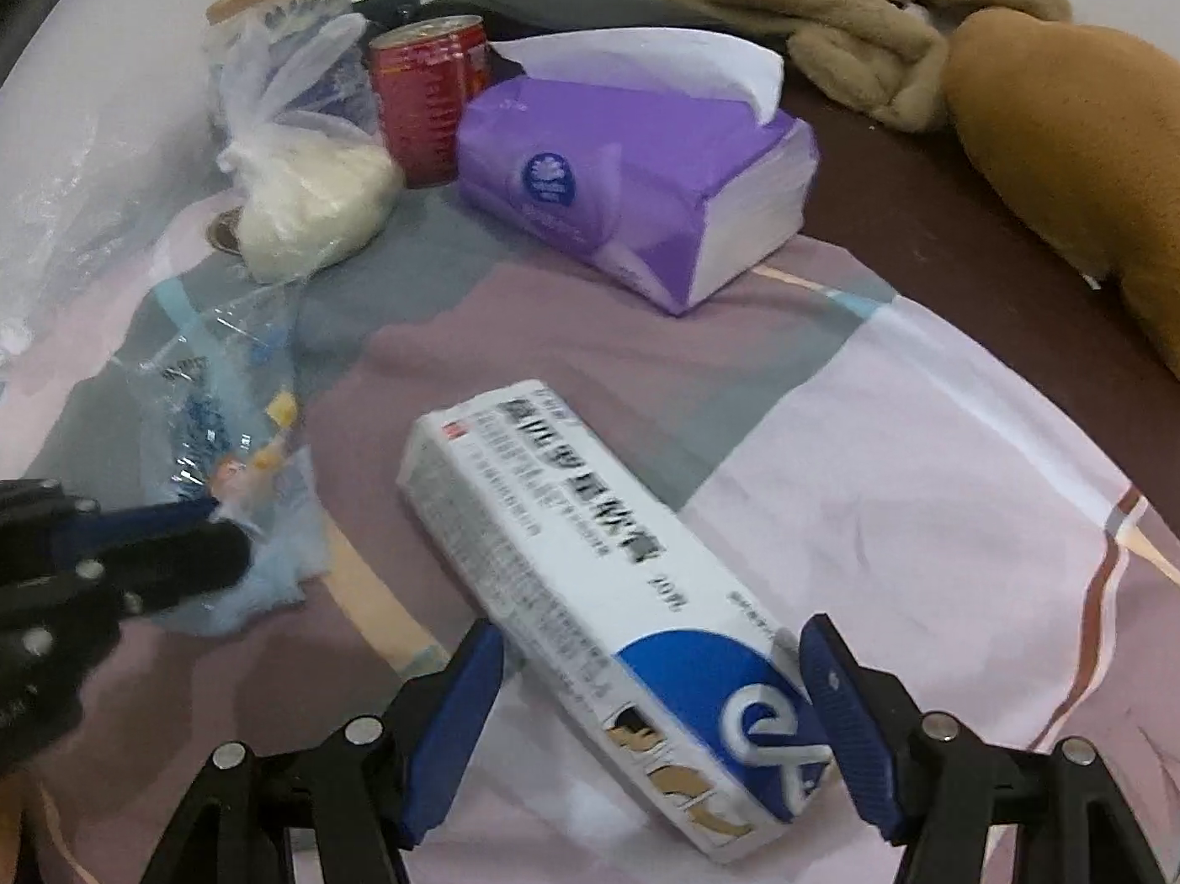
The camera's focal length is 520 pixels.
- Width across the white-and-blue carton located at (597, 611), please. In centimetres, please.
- 5.0 cm.
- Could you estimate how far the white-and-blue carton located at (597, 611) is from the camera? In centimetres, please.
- 11.0 cm.
